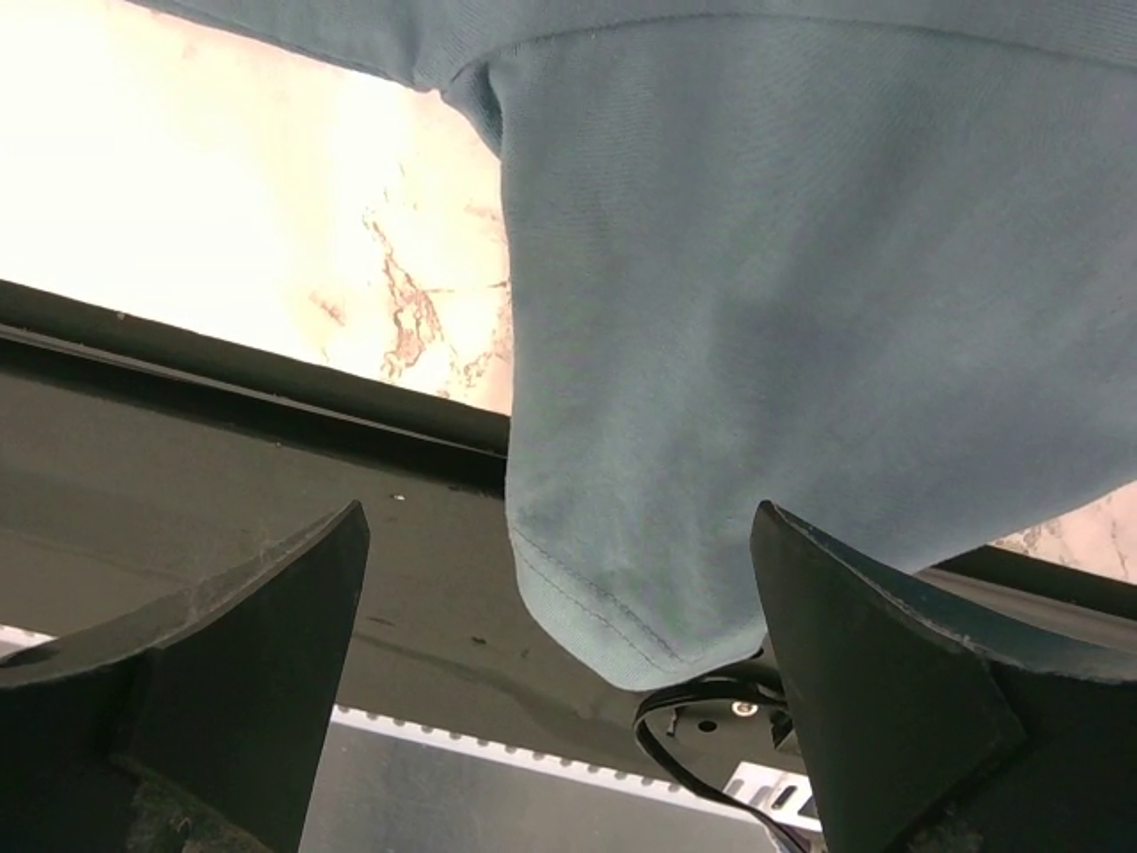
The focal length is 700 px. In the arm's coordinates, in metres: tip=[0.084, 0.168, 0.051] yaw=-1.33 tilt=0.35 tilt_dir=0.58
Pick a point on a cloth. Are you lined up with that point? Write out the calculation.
Cloth: pixel (823, 240)
Where the gripper would land: (573, 440)
Offset right in the image ≈ 0.055 m
Offset up in the image ≈ 0.051 m
Image right, in the arm's axes = (cos(yaw), sin(yaw)) = (cos(-1.33), sin(-1.33)) = (0.238, -0.971)
Image up, in the arm's axes = (-sin(yaw), cos(yaw)) = (0.971, 0.238)
Move = offset right · image right + offset up · image up = 0.055 · (0.238, -0.971) + 0.051 · (0.971, 0.238) = (0.063, -0.041) m
Target = tip + move = (0.084, 0.168) + (0.063, -0.041) = (0.147, 0.127) m
Distance to move = √(0.063² + (-0.041)²) = 0.075 m
Lined up (within 0.02 m)? 0.075 ≥ 0.02, so no
